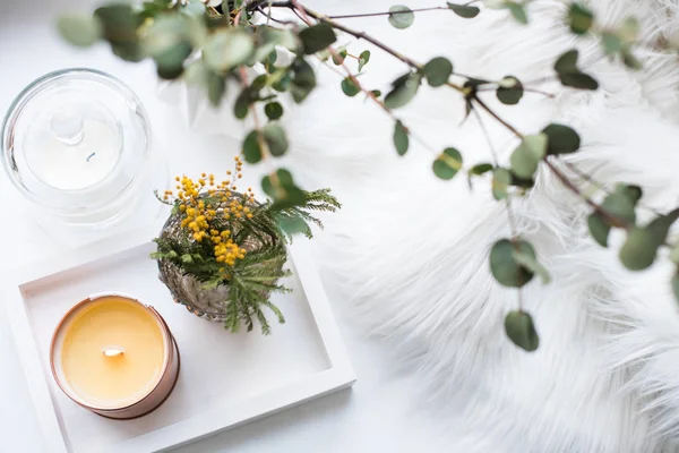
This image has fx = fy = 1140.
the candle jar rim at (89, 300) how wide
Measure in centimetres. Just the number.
7.8
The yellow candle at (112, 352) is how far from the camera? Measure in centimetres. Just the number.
75.6
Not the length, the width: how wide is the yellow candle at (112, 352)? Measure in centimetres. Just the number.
7.5
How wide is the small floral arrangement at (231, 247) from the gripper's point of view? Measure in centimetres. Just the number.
11.5
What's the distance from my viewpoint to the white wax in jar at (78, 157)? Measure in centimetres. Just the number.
77.4
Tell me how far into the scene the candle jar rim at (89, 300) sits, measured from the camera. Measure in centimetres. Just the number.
75.5
